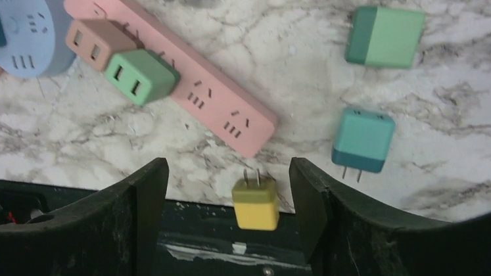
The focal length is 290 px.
**How far must the arm move sideways so the gripper is aligned with the plug at [367, 127]? Use centimeters. Leave out the unit. Count right as positive.**
+10.5

**Is the pink power strip at [227, 110] within a radius of 5 cm around the gripper fingertips? True or false?**
false

**Going 3 cm along the direction the fingers point: short of the plug at [367, 127] still? True or false?**
true

